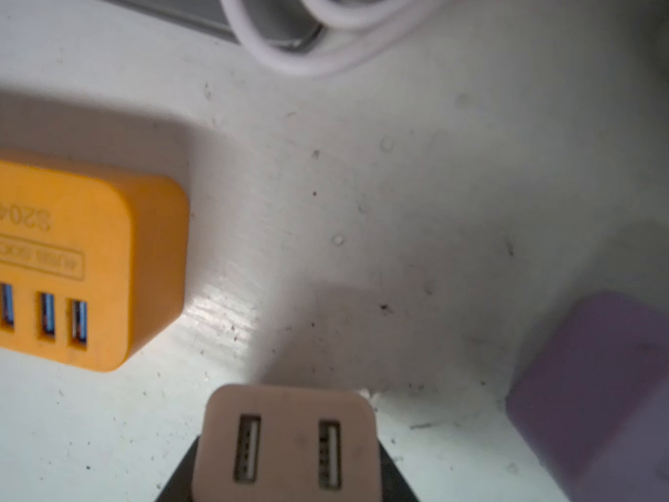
(1) Looking at this photo, what's the depth of the spot at pixel (59, 80)?
(a) 8.4 centimeters (b) 4.7 centimeters (c) 2.7 centimeters
Solution: (a)
(2) Tell me the distance between the camera and the spot at pixel (426, 35).
(a) 8.6 centimeters (b) 15.7 centimeters
Solution: (a)
(3) Check whether the distance from the camera to the charger seen at (289, 431) is below 10 centimeters.
(a) No (b) Yes
Solution: (b)
(4) Where along the depth axis is the spot at pixel (574, 388), counting from the camera?
(a) 15.5 centimeters (b) 9.4 centimeters
Solution: (b)
